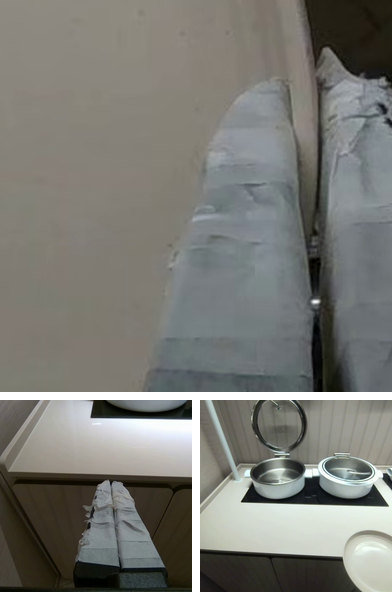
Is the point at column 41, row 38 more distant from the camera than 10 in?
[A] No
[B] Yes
[A]
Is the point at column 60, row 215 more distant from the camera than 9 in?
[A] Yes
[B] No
[B]
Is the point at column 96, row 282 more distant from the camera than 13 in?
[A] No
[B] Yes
[A]
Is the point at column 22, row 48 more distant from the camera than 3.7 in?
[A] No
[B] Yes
[B]
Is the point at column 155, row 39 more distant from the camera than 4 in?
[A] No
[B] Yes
[B]
